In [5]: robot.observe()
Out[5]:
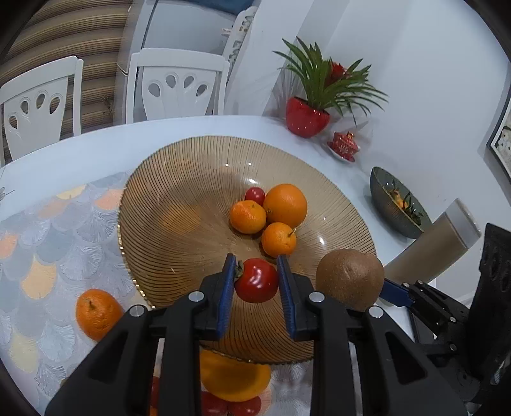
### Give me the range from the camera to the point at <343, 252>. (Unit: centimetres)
13.1

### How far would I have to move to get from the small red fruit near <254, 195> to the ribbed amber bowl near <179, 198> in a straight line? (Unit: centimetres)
9.6

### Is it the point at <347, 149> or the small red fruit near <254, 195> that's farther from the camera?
point at <347, 149>

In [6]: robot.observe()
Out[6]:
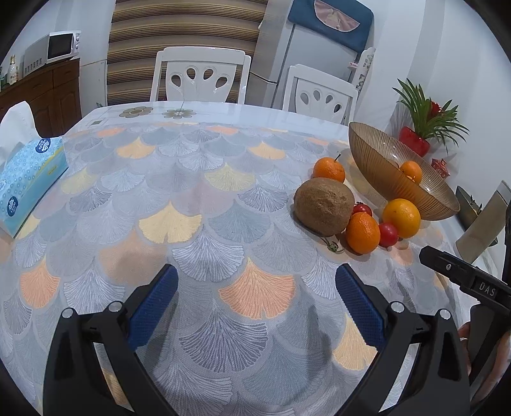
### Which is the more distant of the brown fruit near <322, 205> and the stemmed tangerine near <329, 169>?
stemmed tangerine

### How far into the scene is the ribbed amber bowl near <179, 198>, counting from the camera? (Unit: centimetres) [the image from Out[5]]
21.7

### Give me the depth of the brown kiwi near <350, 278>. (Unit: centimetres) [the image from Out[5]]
11.5

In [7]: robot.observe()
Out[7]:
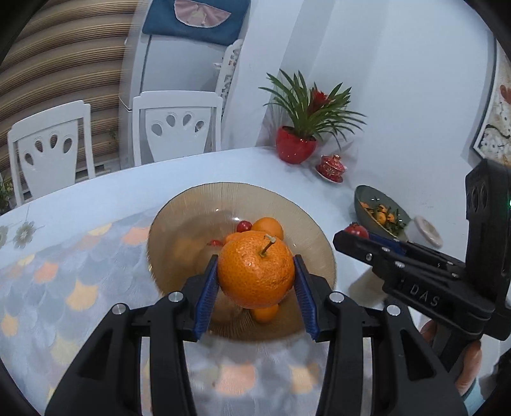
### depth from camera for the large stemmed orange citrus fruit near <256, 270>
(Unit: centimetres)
9.2

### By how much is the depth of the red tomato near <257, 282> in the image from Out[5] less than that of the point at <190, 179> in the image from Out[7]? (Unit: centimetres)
36.4

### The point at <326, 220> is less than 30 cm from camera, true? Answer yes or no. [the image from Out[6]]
yes

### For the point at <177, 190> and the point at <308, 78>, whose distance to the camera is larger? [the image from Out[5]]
point at <308, 78>

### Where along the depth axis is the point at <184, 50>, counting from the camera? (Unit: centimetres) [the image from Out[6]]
50.9

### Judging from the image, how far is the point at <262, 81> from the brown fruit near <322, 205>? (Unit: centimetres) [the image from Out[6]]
118.3

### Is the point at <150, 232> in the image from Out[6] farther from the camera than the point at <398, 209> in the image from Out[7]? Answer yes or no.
no

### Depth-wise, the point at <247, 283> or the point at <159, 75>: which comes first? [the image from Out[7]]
point at <247, 283>

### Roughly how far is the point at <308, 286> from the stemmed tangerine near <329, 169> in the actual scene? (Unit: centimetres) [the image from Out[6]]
15.3

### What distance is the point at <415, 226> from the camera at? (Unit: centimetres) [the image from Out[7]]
21.1

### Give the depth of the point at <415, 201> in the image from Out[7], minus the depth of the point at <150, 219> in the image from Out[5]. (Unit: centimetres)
36.0

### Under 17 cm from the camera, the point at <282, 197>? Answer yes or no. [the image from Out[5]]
no

